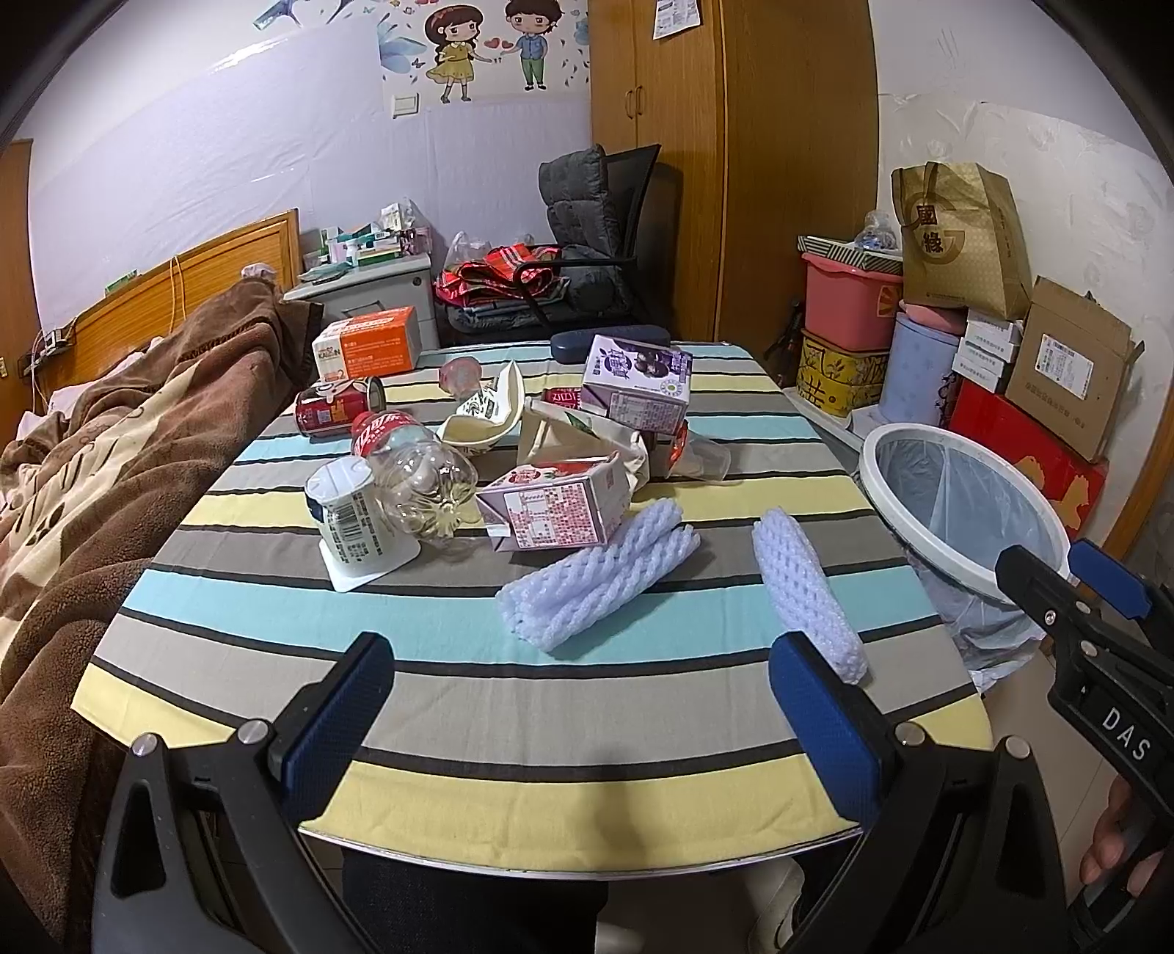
Which vertical edge of the frame is not the closest one to the orange box at <367, 345>, left or right? right
To get the orange box at <367, 345> out of the picture by the shortest sideways route, do I slide it left or right? left
If this photo were rotated 180 degrees, would the white foil-lidded cup end up left of centre? no
Drag the white foil-lidded cup horizontally toward the nearest side edge of the frame. Which of its sides is at the back, right or left? right
